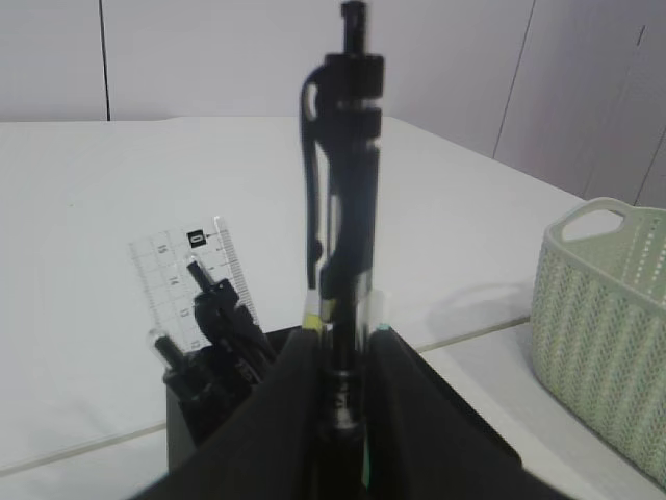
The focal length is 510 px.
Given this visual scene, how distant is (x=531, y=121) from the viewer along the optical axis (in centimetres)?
114.9

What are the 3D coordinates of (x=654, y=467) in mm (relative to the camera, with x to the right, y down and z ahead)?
(156, 113, 250)

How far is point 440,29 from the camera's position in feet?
3.068

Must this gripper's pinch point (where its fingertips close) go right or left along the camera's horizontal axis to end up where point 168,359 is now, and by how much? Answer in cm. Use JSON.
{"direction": "left", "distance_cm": 4.7}

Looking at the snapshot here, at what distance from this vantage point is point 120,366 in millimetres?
287

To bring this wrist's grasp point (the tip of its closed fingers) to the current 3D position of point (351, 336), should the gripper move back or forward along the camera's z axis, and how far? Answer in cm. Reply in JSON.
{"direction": "back", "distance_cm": 2.2}

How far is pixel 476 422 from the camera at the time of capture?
13.5 centimetres

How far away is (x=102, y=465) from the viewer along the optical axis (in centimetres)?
23.0

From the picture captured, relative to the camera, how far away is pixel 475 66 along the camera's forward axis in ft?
3.310

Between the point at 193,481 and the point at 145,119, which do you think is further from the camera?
the point at 145,119

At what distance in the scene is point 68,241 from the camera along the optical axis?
404 mm

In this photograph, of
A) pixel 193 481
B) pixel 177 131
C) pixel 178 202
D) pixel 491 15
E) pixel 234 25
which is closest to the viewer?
pixel 193 481

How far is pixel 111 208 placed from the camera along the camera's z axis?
1.530ft

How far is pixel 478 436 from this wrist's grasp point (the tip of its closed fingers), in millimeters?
48

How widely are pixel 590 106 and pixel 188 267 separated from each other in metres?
1.291

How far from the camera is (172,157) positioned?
0.609 m

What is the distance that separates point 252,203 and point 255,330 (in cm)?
37.0

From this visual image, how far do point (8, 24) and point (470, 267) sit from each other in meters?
0.631

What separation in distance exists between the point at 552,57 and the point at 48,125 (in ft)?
3.162

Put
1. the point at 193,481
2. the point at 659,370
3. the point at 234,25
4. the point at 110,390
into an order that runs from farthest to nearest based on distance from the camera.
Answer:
1. the point at 234,25
2. the point at 110,390
3. the point at 659,370
4. the point at 193,481

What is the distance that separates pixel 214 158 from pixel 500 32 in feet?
2.206

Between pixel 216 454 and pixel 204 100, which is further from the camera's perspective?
pixel 204 100

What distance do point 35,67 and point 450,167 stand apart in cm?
56.7

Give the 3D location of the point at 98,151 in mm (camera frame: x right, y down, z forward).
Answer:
(-272, -96, 598)

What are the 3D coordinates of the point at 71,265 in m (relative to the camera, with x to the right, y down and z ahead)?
(-0.190, 0.023, 0.374)

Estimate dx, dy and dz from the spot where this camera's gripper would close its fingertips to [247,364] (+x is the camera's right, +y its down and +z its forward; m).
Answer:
(-0.026, 0.005, 0.024)

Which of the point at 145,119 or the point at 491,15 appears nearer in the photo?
the point at 145,119
